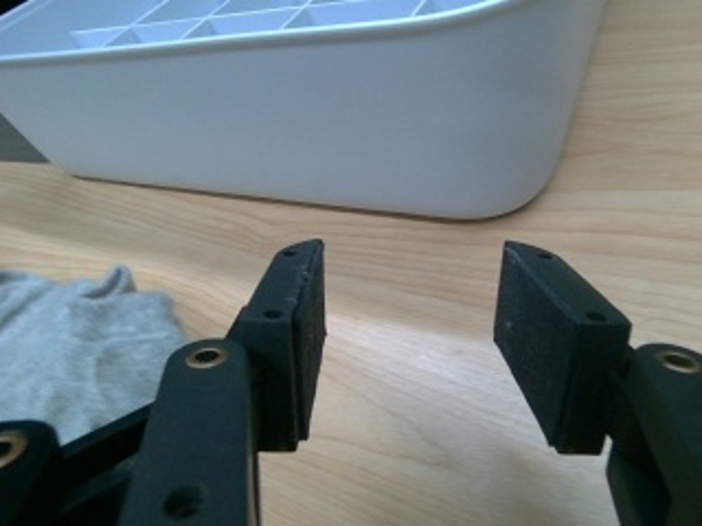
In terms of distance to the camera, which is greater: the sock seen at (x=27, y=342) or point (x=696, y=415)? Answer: sock seen at (x=27, y=342)
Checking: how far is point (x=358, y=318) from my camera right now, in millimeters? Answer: 163
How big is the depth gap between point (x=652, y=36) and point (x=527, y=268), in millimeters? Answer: 137
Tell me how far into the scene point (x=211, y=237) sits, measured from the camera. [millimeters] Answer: 217
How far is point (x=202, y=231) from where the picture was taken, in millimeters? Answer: 222
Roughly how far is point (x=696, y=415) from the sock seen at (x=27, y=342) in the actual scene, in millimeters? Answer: 210
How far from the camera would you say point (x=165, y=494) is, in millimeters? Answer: 49
